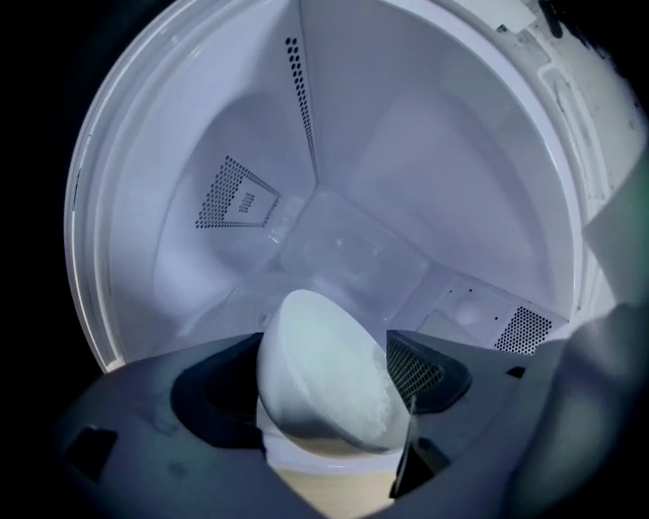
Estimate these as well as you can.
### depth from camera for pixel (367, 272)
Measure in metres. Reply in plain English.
About 0.292 metres.

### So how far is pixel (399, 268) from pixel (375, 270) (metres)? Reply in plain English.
Just about 0.048 metres.

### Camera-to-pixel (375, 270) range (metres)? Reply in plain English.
About 0.291 metres.

